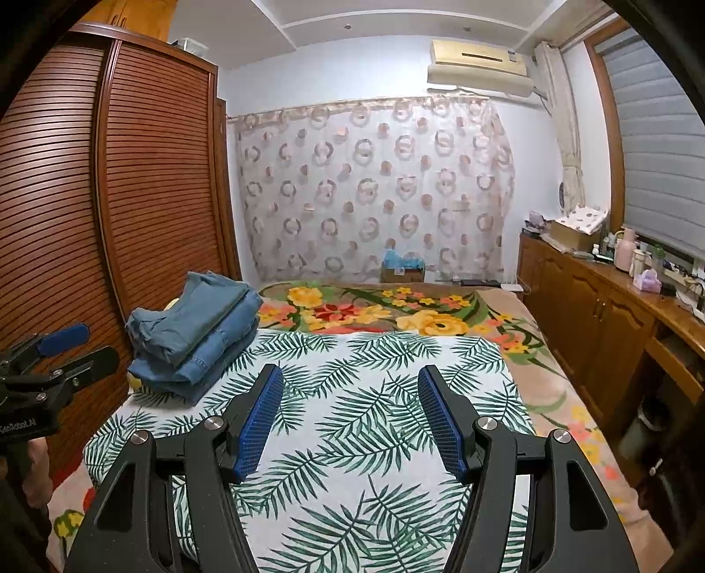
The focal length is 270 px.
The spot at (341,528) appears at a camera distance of twenty-one centimetres.
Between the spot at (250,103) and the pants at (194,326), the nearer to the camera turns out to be the pants at (194,326).
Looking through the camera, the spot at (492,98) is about one hundred fifty-six centimetres away.
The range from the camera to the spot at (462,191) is one hundred ninety-two centimetres.
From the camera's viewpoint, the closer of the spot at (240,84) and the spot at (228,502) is the spot at (228,502).
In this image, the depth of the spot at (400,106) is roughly one hundred seventy-four centimetres.
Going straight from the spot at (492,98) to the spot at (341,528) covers two hundred sixty-two centimetres.
